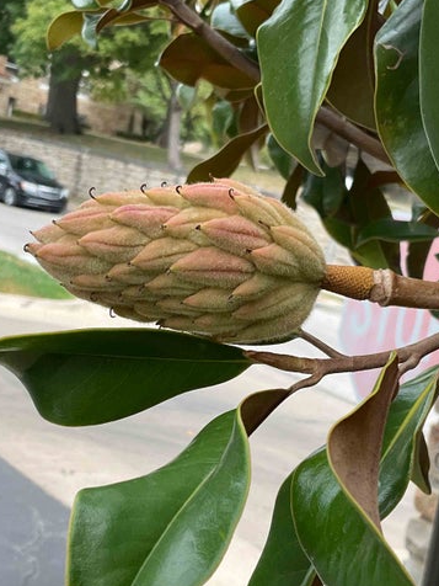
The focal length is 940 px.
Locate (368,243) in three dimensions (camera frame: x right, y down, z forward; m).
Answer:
(0.28, -0.09, 1.74)

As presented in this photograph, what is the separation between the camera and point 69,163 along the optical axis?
28945 millimetres

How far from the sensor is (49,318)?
11611 millimetres

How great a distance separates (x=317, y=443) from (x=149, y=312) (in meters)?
7.59

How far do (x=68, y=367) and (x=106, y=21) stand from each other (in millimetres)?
854

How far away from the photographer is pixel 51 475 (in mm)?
6264

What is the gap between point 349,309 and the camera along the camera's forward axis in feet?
16.9

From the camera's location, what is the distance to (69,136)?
3269cm

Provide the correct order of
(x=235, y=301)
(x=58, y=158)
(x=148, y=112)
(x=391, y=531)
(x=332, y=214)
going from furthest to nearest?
(x=148, y=112) → (x=58, y=158) → (x=391, y=531) → (x=332, y=214) → (x=235, y=301)

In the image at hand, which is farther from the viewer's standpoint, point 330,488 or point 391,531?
point 391,531

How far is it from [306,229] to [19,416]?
22.7 ft

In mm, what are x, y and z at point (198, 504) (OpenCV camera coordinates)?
(-16, 163, 722)

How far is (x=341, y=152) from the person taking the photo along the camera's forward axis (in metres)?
1.80

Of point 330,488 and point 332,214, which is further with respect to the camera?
point 332,214

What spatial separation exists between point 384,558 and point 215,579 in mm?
4790

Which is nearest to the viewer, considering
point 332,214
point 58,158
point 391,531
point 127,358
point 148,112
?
point 127,358

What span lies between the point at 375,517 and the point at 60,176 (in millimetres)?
29044

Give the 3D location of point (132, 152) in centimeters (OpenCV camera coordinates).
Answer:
(-287, -464, 3121)

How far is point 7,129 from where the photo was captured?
3161 centimetres

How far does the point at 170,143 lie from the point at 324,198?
26.7m

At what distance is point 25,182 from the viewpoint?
2319 centimetres

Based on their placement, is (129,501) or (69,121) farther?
(69,121)

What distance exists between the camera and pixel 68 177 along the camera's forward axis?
94.3 feet
